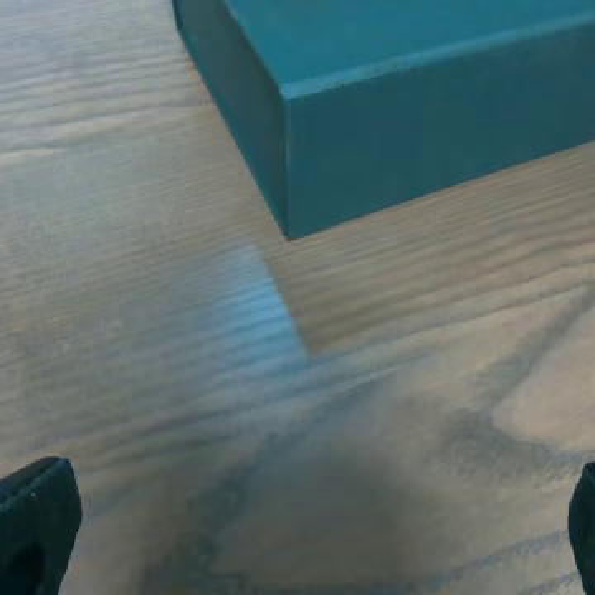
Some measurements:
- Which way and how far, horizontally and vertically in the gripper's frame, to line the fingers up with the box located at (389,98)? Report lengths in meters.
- Right by 0.027 meters and up by 0.051 meters
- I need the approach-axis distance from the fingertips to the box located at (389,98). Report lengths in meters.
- Approx. 0.149 meters
